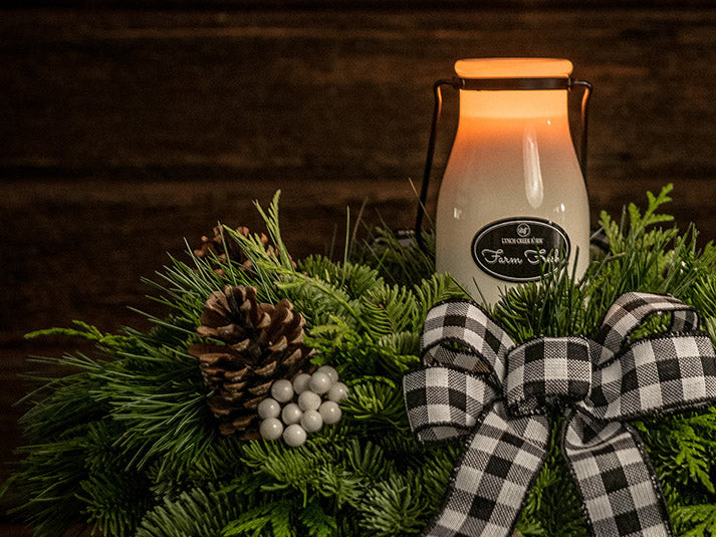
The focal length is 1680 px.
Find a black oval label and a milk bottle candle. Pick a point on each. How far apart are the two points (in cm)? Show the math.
Black oval label: pixel (519, 248), depth ≈ 102.0 cm
Milk bottle candle: pixel (512, 180), depth ≈ 102.7 cm
Difference across the image ≈ 4.3 cm
Depth difference = 102.7 - 102.0 = 0.7 cm
Straight-line distance = √(difference across the image² + depth difference²) = √(4.3² + 0.7²) = 4.4 cm
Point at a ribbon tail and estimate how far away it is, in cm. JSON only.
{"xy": [468, 532], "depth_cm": 84.3}
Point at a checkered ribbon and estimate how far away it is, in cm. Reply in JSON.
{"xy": [519, 450], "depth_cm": 85.9}
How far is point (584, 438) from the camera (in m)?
0.880
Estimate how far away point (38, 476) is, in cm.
96.0
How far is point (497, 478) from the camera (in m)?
0.851
